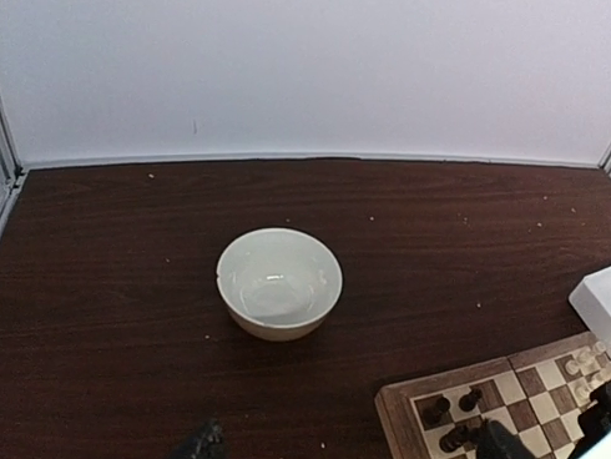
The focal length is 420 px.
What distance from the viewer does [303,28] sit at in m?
0.519

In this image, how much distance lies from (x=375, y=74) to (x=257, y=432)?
49.7 cm

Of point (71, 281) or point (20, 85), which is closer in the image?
point (71, 281)

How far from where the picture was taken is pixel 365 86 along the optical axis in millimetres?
597

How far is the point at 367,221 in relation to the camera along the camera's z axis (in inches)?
21.53

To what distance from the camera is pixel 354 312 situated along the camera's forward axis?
1.448 ft

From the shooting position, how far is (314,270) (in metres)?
0.420

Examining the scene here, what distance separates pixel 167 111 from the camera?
570 mm

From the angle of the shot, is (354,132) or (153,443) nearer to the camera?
(153,443)

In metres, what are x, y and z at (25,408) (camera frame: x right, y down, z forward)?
(-0.269, 0.167, 0.315)

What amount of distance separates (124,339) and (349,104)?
451 mm

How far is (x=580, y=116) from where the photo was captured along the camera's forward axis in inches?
27.43

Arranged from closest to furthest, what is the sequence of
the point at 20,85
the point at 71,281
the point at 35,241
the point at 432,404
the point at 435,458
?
the point at 435,458 < the point at 432,404 < the point at 71,281 < the point at 35,241 < the point at 20,85

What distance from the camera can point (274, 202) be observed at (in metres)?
0.551

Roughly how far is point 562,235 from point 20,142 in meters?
0.866

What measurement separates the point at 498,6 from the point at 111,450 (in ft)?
2.396

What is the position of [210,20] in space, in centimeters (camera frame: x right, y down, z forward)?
(-12.8, -26.8, 49.0)
